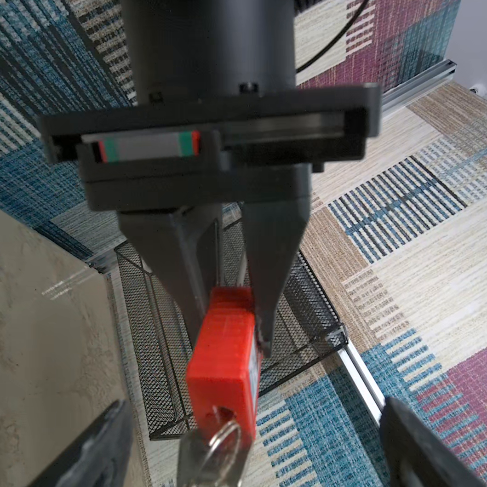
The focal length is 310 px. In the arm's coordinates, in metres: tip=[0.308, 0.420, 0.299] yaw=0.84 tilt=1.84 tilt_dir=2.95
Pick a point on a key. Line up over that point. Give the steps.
Key: at (209, 468)
Spot straight below the gripper: (197, 455)
Offset right in the image ≈ 0.005 m
Offset up in the image ≈ 0.002 m
Image right, in the arm's axes = (cos(yaw), sin(yaw)) = (cos(0.84), sin(0.84)) = (0.667, 0.745)
Image up, in the arm's axes = (-sin(yaw), cos(yaw)) = (-0.745, 0.667)
Move = offset right × image right + offset up × image up = 0.005 × (0.667, 0.745) + 0.002 × (-0.745, 0.667) = (0.002, 0.005) m
New position = tip + move = (0.308, 0.420) + (0.002, 0.005) = (0.310, 0.425) m
Length of the move = √(0.002² + 0.005²) = 0.005 m
Lined up before moving (within 0.02 m)? 0.005 < 0.02, so yes
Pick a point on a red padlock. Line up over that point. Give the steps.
Red padlock: at (226, 353)
Spot straight below the gripper: (197, 455)
Offset right in the image ≈ -0.019 m (measured in the arm's xy plane; from this camera angle, the point appears right of the landing spot)
Offset up in the image ≈ 0.008 m
Image right, in the arm's axes = (cos(yaw), sin(yaw)) = (cos(0.84), sin(0.84)) = (0.667, 0.745)
Image up, in the arm's axes = (-sin(yaw), cos(yaw)) = (-0.745, 0.667)
Move = offset right × image right + offset up × image up = -0.019 × (0.667, 0.745) + 0.008 × (-0.745, 0.667) = (-0.019, -0.009) m
New position = tip + move = (0.308, 0.420) + (-0.019, -0.009) = (0.289, 0.411) m
Length of the move = √((-0.019)² + (-0.009)²) = 0.021 m
Lined up before moving (within 0.02 m)? 0.021 ≥ 0.02, so no
